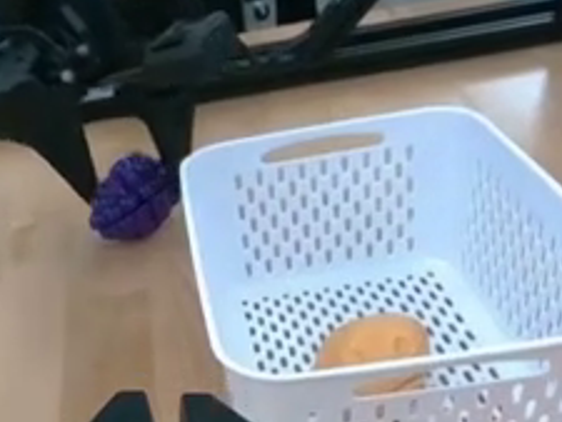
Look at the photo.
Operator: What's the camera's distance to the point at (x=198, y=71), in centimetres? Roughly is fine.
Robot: Roughly 43 centimetres.
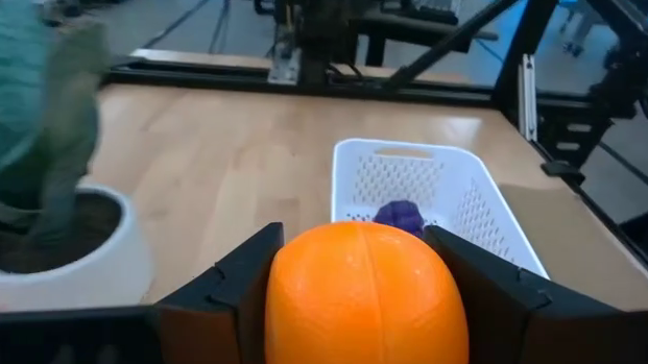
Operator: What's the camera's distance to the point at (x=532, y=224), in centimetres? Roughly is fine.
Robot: Roughly 36 centimetres.
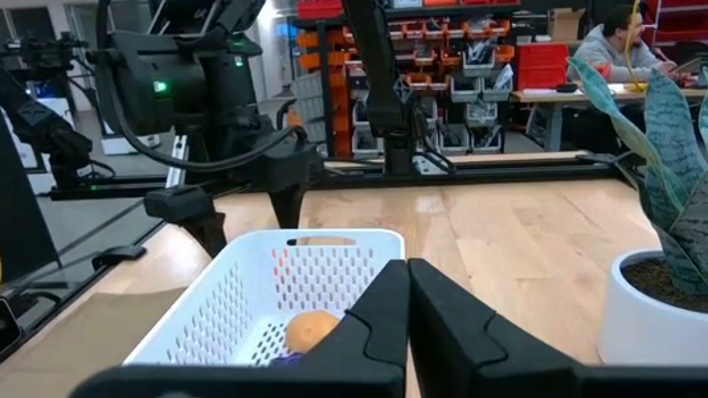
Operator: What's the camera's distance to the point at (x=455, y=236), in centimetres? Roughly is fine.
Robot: Roughly 53 centimetres.
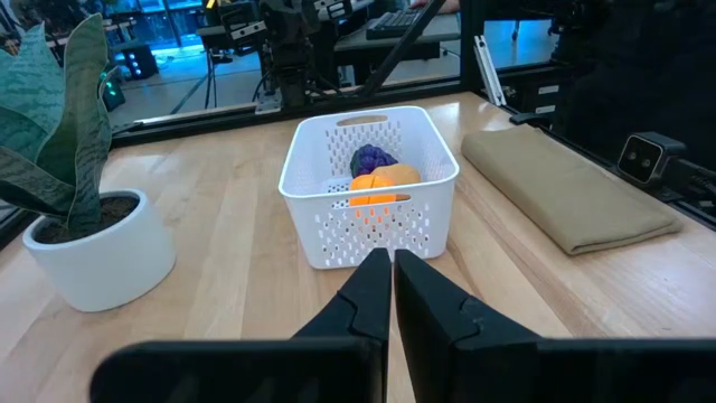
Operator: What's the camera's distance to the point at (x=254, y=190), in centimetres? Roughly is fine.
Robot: Roughly 48 centimetres.
